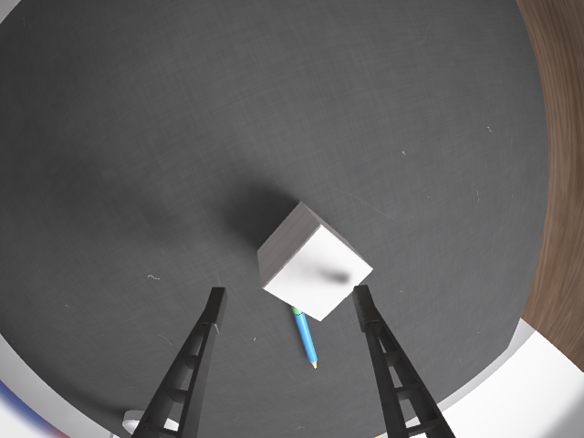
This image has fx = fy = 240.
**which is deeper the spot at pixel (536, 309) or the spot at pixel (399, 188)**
The spot at pixel (536, 309).

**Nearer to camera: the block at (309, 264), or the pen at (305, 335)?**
The block.

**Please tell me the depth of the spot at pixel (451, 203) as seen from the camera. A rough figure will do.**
7 inches.

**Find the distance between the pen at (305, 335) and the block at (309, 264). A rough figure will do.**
4 inches.

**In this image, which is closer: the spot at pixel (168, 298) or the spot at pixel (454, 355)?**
The spot at pixel (168, 298).

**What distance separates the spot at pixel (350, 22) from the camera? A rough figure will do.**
5 inches.

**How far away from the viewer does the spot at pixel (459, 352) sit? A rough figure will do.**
11 inches.

